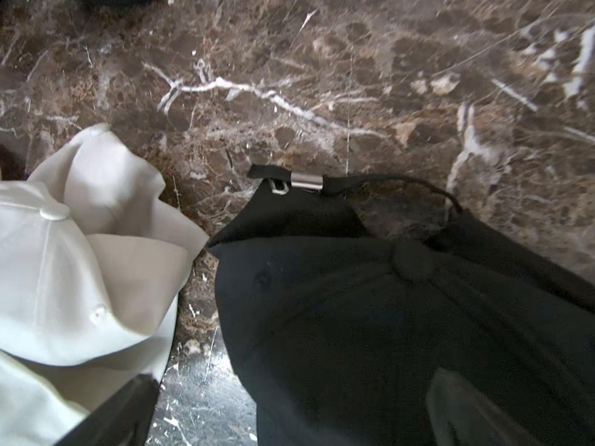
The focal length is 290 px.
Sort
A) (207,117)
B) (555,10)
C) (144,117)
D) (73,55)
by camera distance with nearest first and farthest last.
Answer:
(555,10)
(207,117)
(144,117)
(73,55)

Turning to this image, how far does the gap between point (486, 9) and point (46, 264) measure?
0.966ft

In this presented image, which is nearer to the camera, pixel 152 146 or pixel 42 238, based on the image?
pixel 42 238

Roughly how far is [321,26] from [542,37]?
0.138 m

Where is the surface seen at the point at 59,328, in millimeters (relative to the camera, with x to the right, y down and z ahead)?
(-118, 49, 141)

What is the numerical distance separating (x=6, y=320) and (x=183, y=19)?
0.245m

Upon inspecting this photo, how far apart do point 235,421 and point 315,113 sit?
0.223 meters

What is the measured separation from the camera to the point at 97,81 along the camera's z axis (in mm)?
280

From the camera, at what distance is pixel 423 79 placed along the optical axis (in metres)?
0.190

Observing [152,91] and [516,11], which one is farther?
[152,91]

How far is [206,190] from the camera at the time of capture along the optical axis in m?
0.235

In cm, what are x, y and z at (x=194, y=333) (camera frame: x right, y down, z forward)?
(-8.4, 8.3, 23.1)

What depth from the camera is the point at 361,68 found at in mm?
203

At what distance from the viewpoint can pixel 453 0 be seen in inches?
7.37

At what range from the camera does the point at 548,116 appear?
168 mm

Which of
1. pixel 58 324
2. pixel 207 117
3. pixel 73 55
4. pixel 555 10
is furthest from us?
pixel 73 55

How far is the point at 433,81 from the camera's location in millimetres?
188

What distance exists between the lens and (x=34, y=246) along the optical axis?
0.158 metres

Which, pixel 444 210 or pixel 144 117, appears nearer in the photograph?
pixel 444 210

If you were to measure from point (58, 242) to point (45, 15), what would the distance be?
0.993ft

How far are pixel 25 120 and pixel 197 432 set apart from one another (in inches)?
13.71

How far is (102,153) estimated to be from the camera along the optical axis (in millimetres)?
197

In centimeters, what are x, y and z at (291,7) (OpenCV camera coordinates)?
(-0.5, -15.5, 22.2)
